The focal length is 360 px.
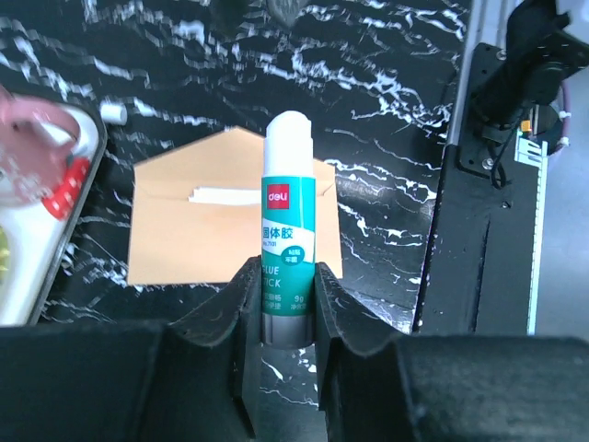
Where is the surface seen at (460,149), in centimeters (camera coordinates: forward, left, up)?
(43.7, -20.2, 9.1)

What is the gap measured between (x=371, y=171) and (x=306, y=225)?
0.32 metres

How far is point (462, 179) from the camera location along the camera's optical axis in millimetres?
432

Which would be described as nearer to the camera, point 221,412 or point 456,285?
point 221,412

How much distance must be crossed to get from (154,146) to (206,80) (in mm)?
106

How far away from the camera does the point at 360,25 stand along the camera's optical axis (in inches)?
19.05

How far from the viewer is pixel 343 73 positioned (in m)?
0.46

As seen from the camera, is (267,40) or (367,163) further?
(267,40)

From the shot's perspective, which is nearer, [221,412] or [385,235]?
[221,412]

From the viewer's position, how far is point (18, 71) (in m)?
0.41

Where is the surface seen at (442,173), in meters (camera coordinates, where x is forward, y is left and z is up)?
(0.435, -0.178, 0.062)

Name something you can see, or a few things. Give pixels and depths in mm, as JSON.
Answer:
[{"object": "glue stick", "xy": [289, 213], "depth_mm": 120}]

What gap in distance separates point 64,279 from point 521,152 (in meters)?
0.55

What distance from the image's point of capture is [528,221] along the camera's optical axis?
424mm

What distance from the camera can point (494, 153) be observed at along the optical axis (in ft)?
1.44

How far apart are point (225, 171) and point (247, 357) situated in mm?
336

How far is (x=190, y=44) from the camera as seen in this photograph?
445 millimetres

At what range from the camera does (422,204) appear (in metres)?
0.42
